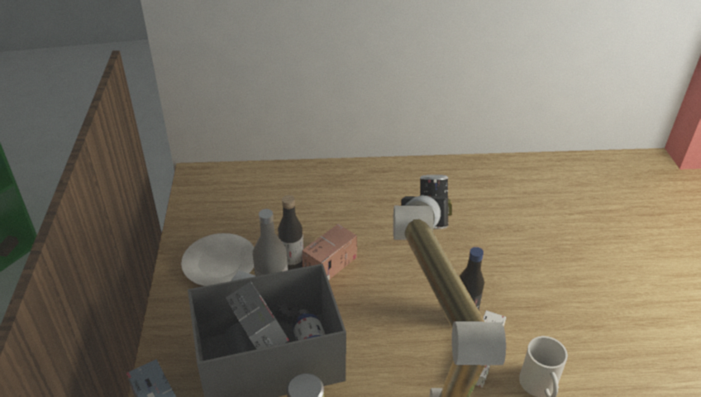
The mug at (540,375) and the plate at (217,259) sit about 2.8 ft from each other.
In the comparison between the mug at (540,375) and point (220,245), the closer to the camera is the mug at (540,375).
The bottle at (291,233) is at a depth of 5.4 ft.
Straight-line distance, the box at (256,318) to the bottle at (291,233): 1.0 ft.
